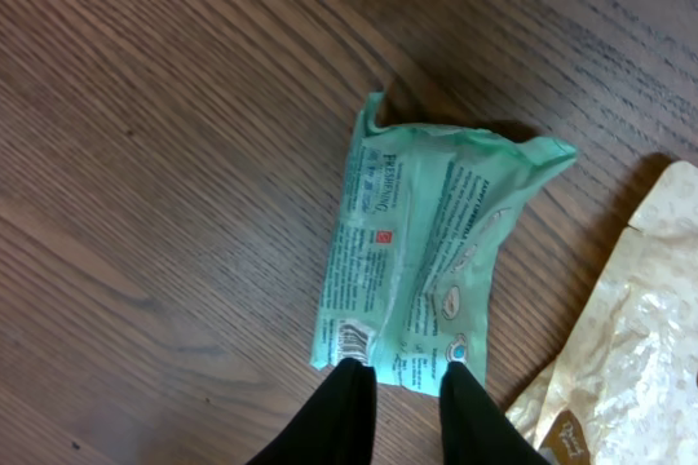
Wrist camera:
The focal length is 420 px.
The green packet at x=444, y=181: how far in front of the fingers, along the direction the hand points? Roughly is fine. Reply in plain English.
About 0.06 m, forward only.
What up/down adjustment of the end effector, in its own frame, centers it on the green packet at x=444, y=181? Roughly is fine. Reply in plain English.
The up/down offset of the green packet at x=444, y=181 from the tool axis, in the end effector's frame, is 0.03 m up.
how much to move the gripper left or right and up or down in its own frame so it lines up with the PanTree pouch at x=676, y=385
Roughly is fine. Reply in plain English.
You'd move 0.10 m to the right and 0.04 m down.
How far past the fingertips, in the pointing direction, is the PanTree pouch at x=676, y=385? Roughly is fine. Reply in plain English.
Still 0.04 m.
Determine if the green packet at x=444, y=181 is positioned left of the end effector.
no
